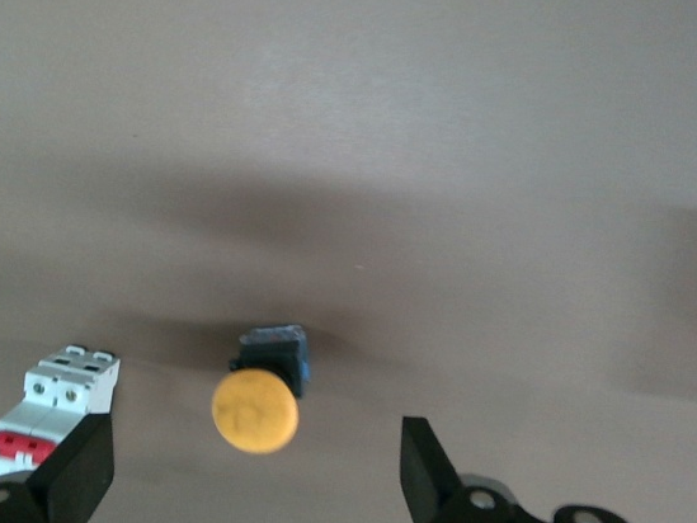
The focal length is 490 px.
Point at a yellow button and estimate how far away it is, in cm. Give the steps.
Position in the image: (255, 410)
Edges: (212, 410), (297, 410)
Apparent size = 297 - 212 = 85 px
Real size ≈ 3.9 cm
Depth = focal length * real size / apparent size = 490 * 3.9 / 85 = 22.5 cm
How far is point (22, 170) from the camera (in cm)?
28.2
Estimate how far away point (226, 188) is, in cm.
27.9
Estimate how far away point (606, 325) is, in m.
0.286
